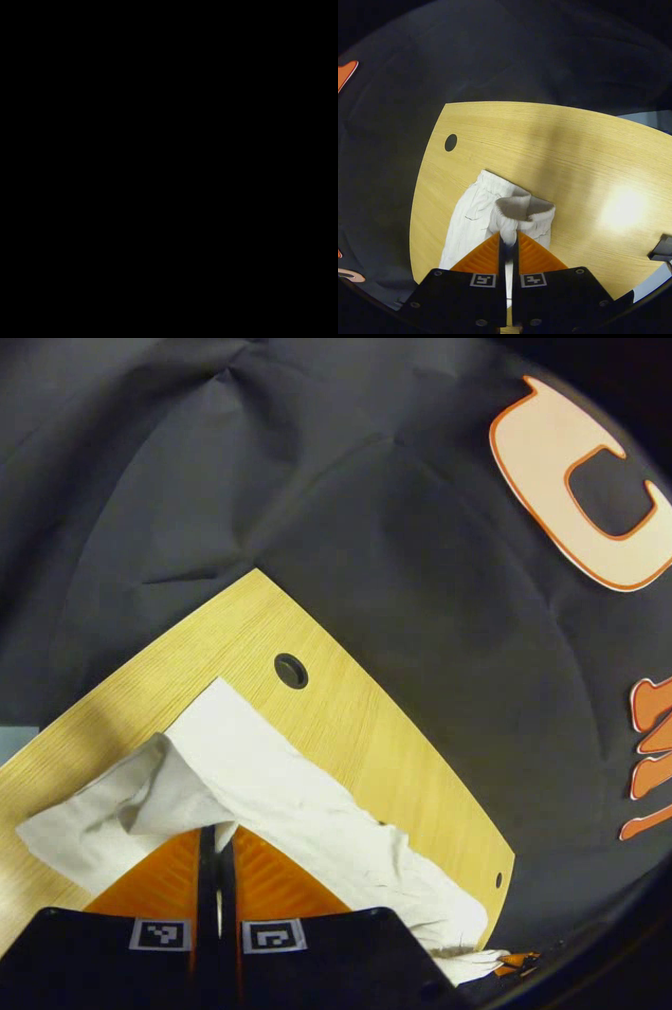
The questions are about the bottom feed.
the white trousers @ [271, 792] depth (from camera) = 0.340 m
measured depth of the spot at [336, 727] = 0.486 m
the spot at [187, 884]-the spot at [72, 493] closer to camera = the spot at [187, 884]
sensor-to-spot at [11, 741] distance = 0.586 m
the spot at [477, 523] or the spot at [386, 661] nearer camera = the spot at [477, 523]
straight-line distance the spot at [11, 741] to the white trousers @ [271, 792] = 0.838 m
